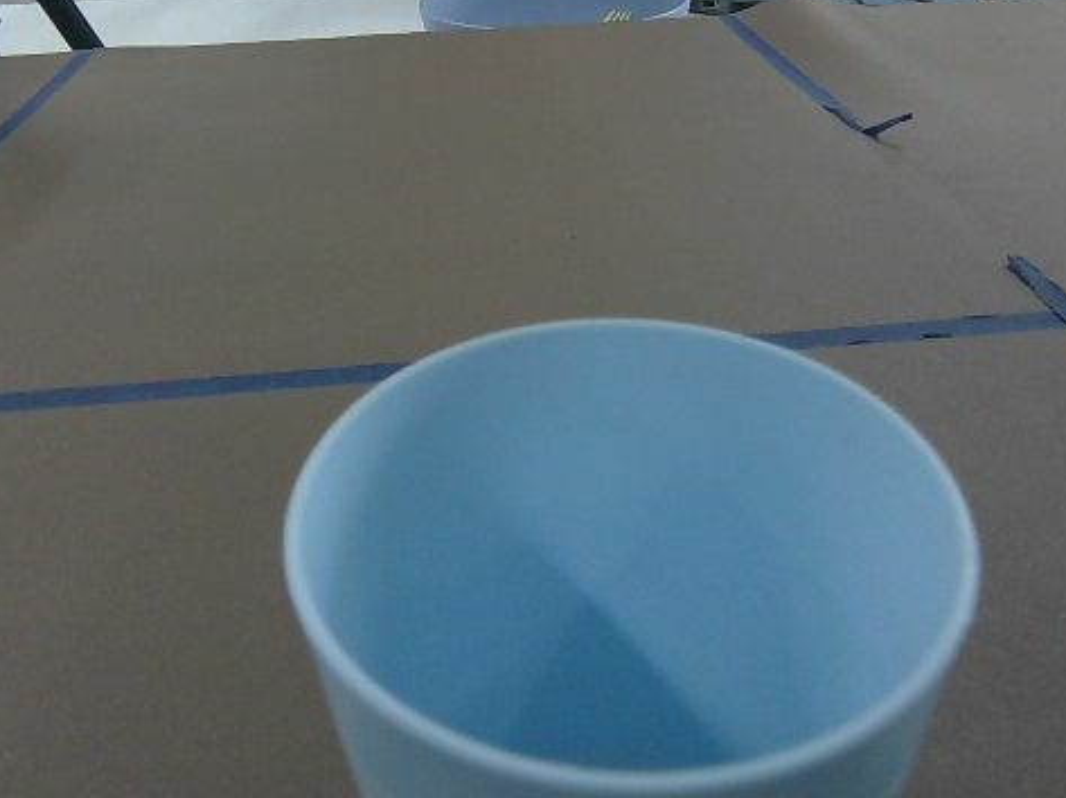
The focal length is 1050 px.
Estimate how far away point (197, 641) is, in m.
0.217
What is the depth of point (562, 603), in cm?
16.2
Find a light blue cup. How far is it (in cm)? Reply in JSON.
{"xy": [600, 560], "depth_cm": 16.1}
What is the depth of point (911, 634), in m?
0.124
